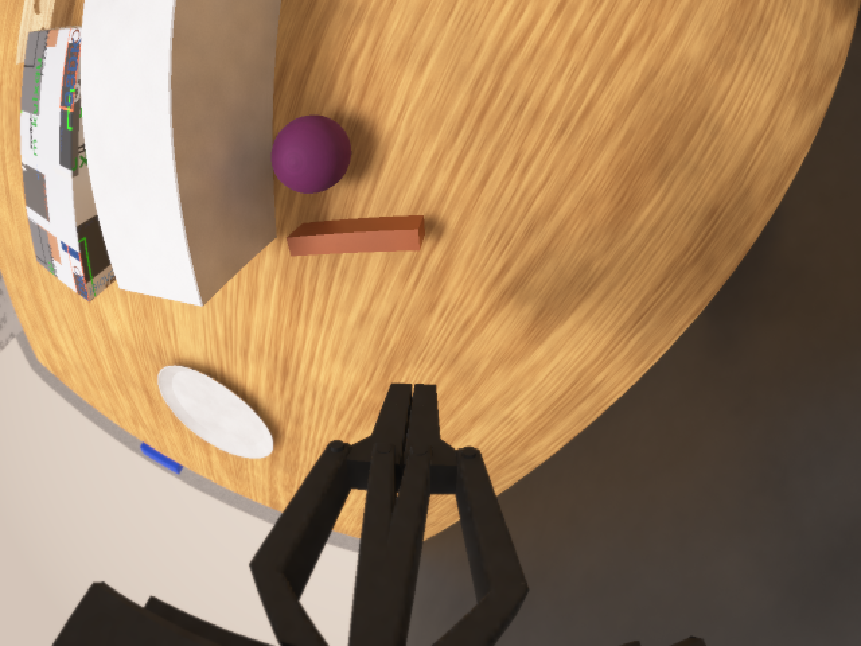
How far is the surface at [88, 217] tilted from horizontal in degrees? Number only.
90
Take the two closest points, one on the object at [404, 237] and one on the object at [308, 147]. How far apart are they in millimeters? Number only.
24
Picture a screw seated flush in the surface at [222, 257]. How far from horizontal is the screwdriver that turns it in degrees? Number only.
0
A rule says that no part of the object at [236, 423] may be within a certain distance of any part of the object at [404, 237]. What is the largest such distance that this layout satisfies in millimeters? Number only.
195
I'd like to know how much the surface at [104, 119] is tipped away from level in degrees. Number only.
0
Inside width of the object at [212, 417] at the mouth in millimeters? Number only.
166
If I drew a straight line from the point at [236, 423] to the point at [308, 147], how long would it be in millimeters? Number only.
349
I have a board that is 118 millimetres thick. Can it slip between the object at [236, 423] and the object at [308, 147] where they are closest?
yes
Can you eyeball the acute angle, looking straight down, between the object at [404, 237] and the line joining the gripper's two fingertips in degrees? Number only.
4
